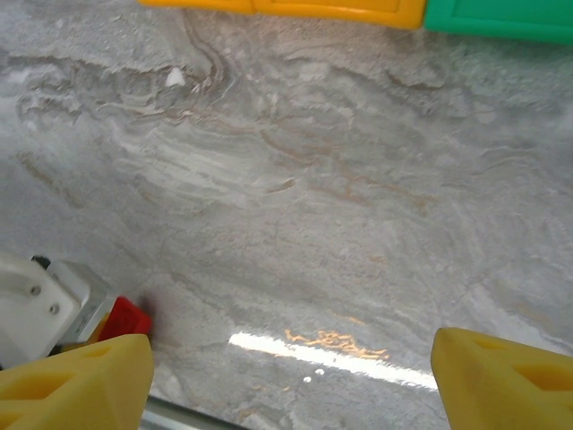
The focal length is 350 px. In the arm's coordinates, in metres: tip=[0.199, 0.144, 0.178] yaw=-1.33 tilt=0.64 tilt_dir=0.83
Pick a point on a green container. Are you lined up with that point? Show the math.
Green container: pixel (535, 20)
Going straight down, the gripper lands at: (382, 281)
Offset right in the image ≈ 0.093 m
Offset up in the image ≈ 0.144 m
Image right, in the arm's axes = (cos(yaw), sin(yaw)) = (cos(-1.33), sin(-1.33)) = (0.238, -0.971)
Image up, in the arm's axes = (-sin(yaw), cos(yaw)) = (0.971, 0.238)
Move = offset right × image right + offset up × image up = 0.093 × (0.238, -0.971) + 0.144 × (0.971, 0.238) = (0.162, -0.056) m
New position = tip + move = (0.199, 0.144) + (0.162, -0.056) = (0.361, 0.088) m
Length of the move = √(0.162² + (-0.056)²) = 0.171 m
Lined up (within 0.02 m)? 0.171 ≥ 0.02, so no
